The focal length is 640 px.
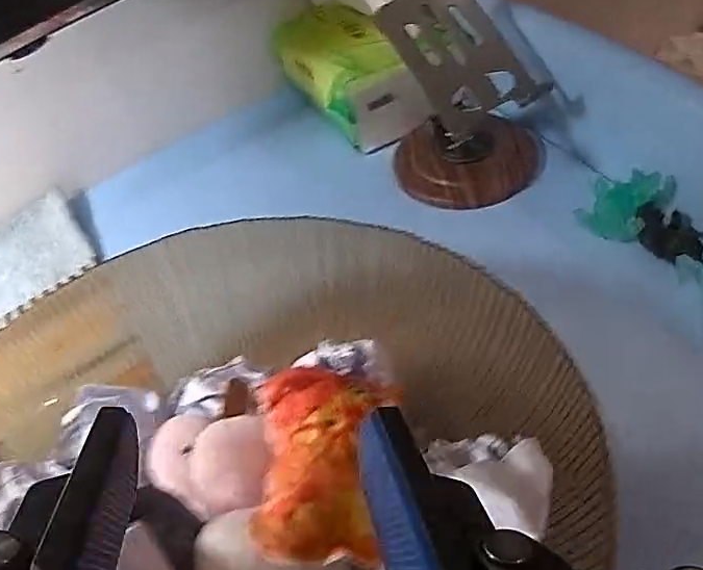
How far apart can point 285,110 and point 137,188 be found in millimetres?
130

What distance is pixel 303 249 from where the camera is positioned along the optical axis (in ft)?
0.931

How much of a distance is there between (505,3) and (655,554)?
318 millimetres

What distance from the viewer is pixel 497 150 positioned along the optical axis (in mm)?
390

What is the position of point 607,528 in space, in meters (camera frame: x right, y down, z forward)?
(0.077, 0.071, 0.169)

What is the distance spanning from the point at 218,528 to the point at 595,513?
0.114m

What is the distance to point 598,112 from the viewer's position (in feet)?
1.132

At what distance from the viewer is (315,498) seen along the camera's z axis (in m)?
0.172

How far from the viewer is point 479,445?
0.196m

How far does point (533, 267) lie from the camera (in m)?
0.331

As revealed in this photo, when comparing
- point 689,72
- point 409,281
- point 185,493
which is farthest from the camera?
point 689,72

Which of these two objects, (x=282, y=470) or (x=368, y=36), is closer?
(x=282, y=470)

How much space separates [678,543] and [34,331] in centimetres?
29.3

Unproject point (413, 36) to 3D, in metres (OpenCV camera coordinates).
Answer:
(0.038, -0.137, 0.339)

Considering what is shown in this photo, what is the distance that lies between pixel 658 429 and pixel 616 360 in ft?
0.133

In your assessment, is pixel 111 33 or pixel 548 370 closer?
pixel 548 370

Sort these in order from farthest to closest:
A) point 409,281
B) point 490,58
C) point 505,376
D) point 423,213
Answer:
point 423,213 → point 490,58 → point 409,281 → point 505,376

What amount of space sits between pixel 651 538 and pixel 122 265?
261 mm

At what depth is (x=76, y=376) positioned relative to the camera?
0.276 m

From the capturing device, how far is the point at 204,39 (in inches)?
17.83

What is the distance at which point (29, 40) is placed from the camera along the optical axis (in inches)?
11.53

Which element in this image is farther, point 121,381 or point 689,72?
point 689,72

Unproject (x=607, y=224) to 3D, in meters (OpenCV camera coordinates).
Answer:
(0.141, -0.031, 0.330)
